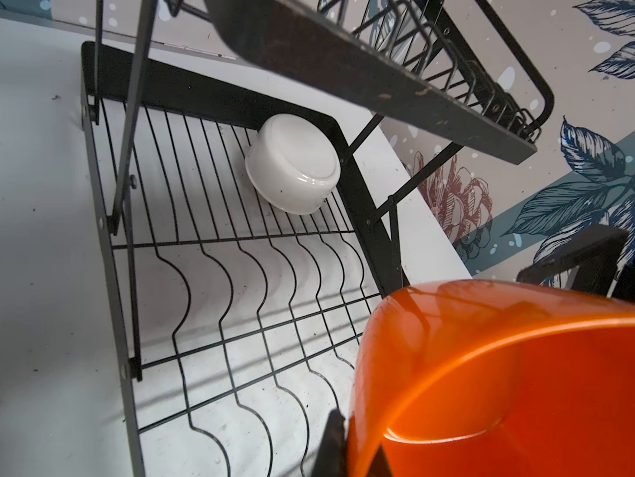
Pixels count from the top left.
The true width of the white bowl at (293, 164) is 9.8 centimeters.
